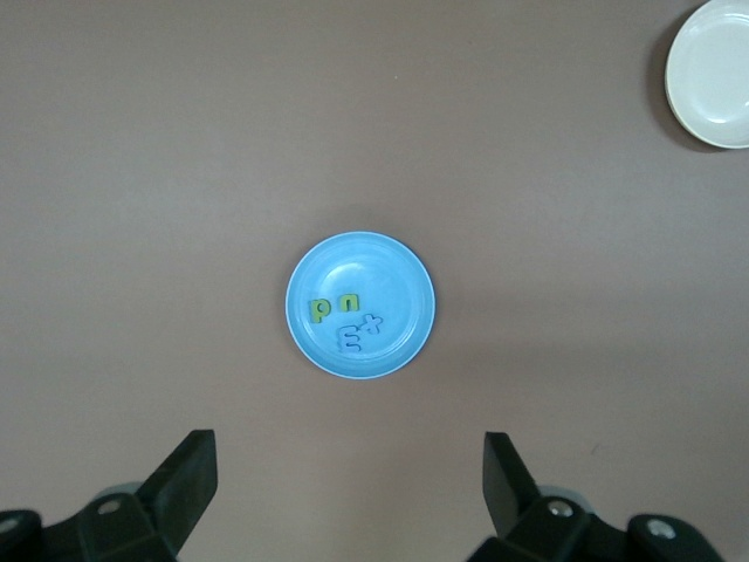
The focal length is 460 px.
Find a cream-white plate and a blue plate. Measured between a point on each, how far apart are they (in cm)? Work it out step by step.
Cream-white plate: at (709, 73), depth: about 62.0 cm
Blue plate: at (404, 281), depth: about 62.7 cm
Offset in the image plane: about 50.9 cm
Depth offset = 62.7 - 62.0 = 0.7 cm
Total distance = sqrt(offset in the image plane^2 + depth offset^2) = sqrt(50.9^2 + 0.7^2) = 50.9 cm
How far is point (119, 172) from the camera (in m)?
0.606
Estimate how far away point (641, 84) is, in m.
0.622
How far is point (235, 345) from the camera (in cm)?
63.4
